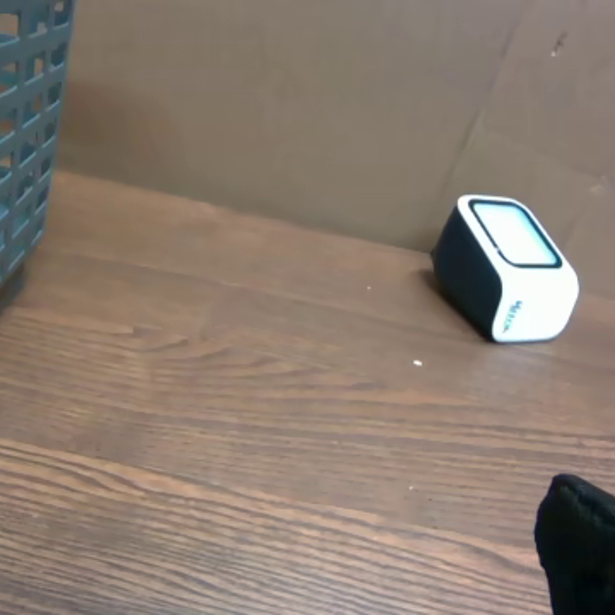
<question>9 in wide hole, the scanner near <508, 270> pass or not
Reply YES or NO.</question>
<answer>YES</answer>
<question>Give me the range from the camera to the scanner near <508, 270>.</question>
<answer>18.1 in</answer>
